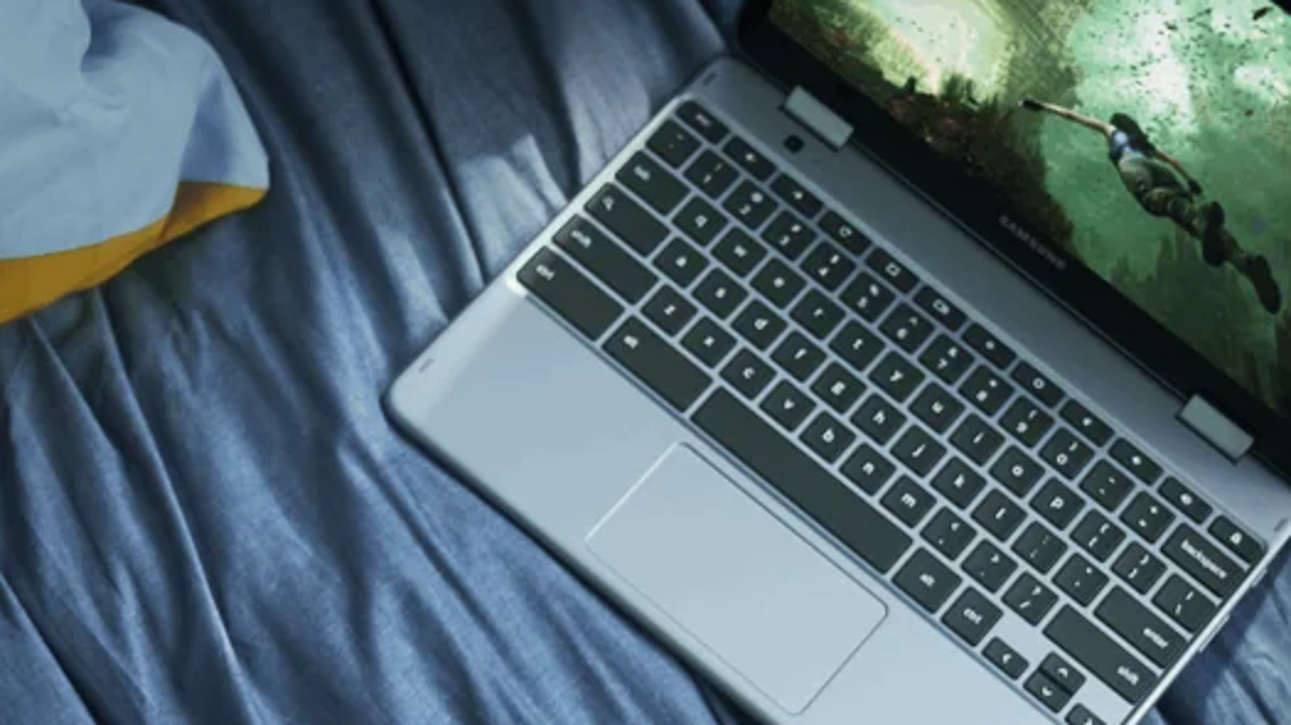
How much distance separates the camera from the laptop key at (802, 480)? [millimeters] About 1139 millimeters.
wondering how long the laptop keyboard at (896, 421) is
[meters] That's around 0.279 meters.
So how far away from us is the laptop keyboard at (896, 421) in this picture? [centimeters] The depth is 114.9 centimeters.
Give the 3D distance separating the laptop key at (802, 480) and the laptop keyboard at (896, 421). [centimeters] It comes to 4.4 centimeters.
